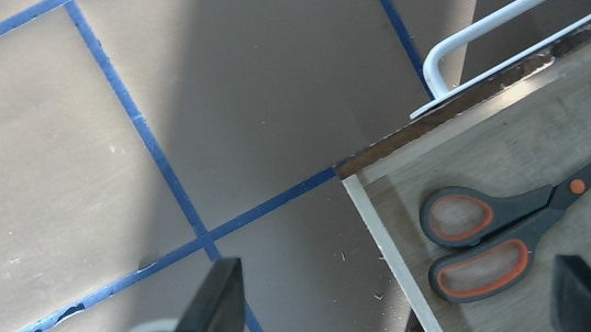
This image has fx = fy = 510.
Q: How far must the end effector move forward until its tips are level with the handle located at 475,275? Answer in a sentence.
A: Looking down the gripper's axis, the fingertips are behind the handle located at 475,275 by 18.1 cm.
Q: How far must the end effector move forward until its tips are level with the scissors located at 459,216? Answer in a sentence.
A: Looking down the gripper's axis, the fingertips are behind the scissors located at 459,216 by 19.3 cm.
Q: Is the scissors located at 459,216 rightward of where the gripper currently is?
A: yep
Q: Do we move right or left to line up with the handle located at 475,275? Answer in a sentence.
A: From the hand's current position, the handle located at 475,275 is to the right.
